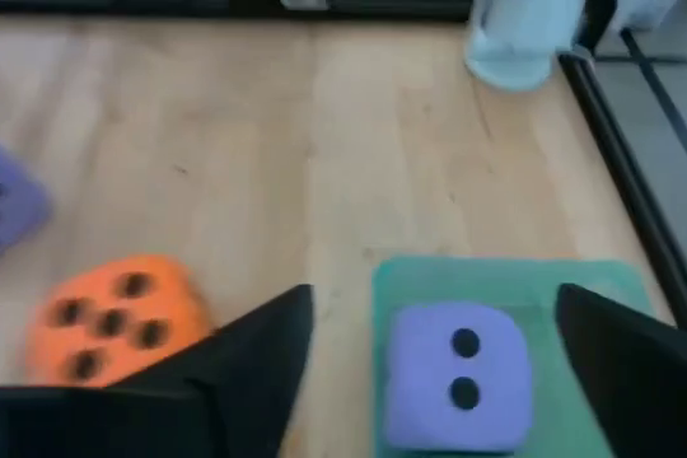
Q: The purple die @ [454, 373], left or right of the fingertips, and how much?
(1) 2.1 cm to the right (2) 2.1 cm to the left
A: (1)
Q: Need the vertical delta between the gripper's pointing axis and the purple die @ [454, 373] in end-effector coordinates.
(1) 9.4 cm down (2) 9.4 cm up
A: (1)
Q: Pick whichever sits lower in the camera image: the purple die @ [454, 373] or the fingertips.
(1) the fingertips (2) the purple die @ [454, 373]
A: (2)
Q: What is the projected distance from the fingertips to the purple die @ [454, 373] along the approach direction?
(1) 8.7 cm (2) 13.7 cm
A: (1)
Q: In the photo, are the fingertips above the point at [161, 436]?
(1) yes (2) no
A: (1)
